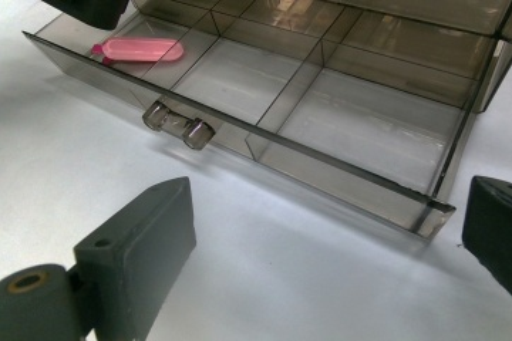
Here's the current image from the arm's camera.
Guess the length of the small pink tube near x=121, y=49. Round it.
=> Around 5 centimeters
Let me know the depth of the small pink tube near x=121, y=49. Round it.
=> Around 18 centimeters
